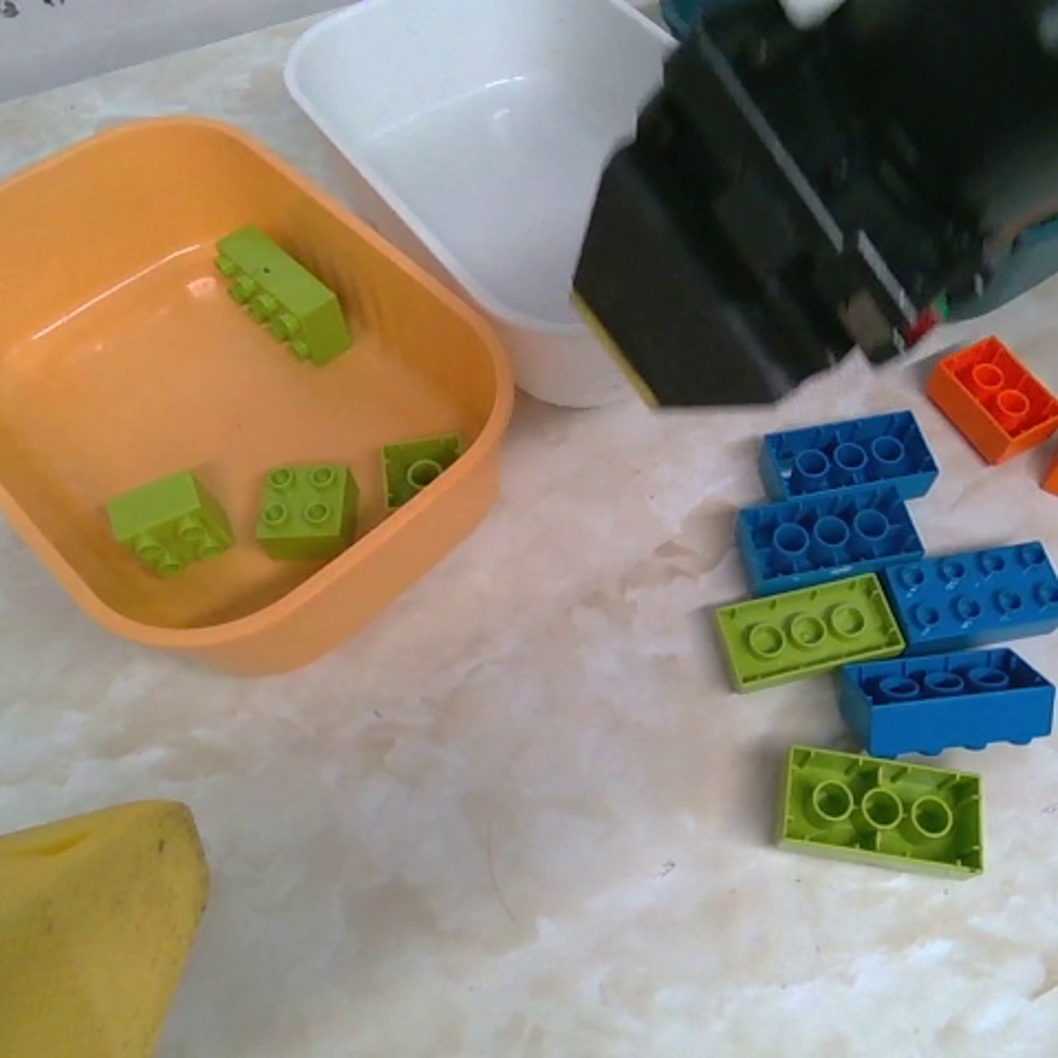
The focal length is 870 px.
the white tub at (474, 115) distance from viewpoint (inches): 18
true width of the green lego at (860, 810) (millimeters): 35
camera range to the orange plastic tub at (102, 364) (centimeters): 38
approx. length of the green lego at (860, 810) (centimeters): 6
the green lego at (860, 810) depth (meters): 0.28
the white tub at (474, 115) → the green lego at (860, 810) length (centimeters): 40
